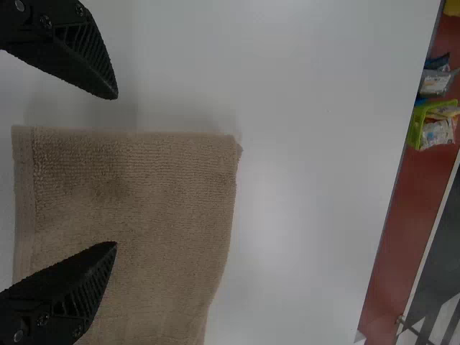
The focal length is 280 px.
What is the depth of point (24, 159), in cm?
19.2
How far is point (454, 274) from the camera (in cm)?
345.1
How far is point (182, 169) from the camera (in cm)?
23.7
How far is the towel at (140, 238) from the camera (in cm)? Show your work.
Real span ≈ 17.6 cm
Opposite edges: (15, 234), (229, 242)
Apparent span = √((229 − 15)² + (242 − 234)²) = 214 px
Depth = focal length × real span ÷ apparent span = 280 × 17.6 ÷ 214 = 23.0 cm
